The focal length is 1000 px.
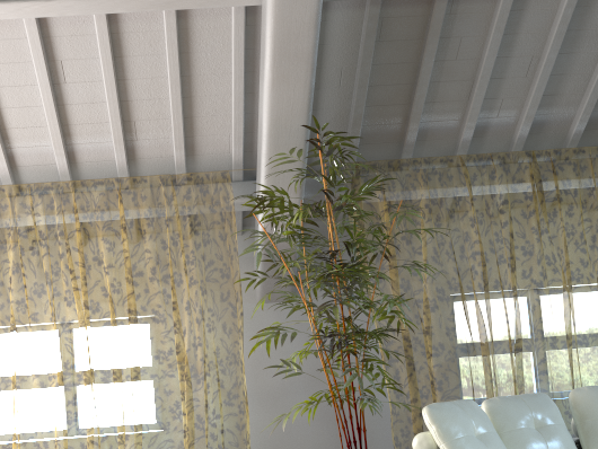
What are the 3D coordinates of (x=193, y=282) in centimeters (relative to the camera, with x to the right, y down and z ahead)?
(-147, 81, 1389)

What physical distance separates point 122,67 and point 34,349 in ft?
29.6

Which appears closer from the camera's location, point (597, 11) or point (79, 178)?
point (597, 11)

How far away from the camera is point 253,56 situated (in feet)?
22.1

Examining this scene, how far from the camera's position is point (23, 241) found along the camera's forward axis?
1506cm

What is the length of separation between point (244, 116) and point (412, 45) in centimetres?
127

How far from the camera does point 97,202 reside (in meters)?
14.4

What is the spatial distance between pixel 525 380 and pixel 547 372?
1.12 ft

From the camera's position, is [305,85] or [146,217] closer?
[305,85]

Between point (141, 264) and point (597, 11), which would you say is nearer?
point (597, 11)

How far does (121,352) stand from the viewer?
1425 centimetres

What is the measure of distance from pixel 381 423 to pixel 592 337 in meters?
5.13

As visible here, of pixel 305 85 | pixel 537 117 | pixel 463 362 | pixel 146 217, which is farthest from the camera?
pixel 146 217

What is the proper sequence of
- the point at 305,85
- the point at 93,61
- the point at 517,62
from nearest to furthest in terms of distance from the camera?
1. the point at 305,85
2. the point at 93,61
3. the point at 517,62

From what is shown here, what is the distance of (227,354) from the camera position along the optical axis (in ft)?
45.6

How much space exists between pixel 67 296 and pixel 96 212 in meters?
1.33

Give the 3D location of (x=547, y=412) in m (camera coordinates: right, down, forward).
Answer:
(1.34, 1.02, 5.41)

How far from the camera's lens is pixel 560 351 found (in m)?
11.9

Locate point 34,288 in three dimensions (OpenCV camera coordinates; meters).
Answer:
(-4.00, 0.96, 14.93)

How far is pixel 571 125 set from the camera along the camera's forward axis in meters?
7.74

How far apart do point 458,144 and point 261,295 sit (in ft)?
6.35

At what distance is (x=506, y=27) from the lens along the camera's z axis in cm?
684

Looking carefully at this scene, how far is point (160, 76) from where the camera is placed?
6771 millimetres
